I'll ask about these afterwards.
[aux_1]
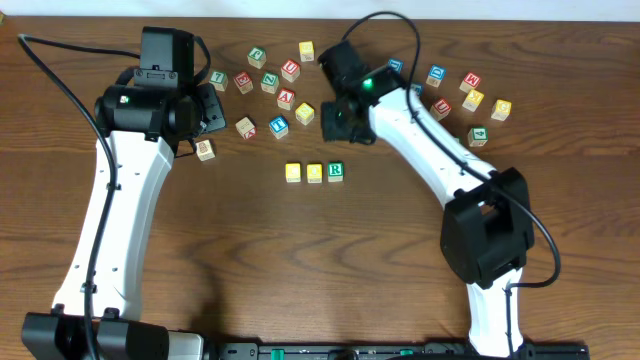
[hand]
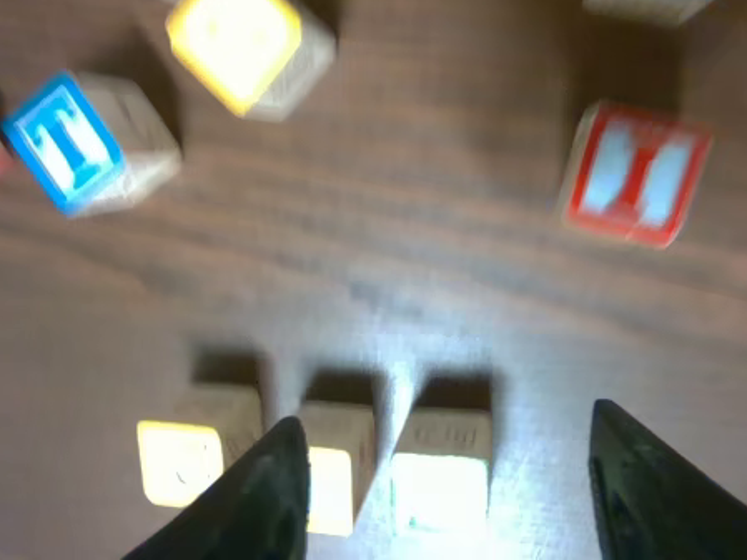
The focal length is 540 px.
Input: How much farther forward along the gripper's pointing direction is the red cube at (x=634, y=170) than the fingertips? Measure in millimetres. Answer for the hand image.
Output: 65 millimetres from the fingertips.
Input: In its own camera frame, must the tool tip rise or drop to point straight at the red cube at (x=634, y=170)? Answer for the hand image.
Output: Head up to aim at the red cube at (x=634, y=170).
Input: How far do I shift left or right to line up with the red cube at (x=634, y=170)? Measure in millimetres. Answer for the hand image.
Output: My estimate is 52 millimetres to the right.
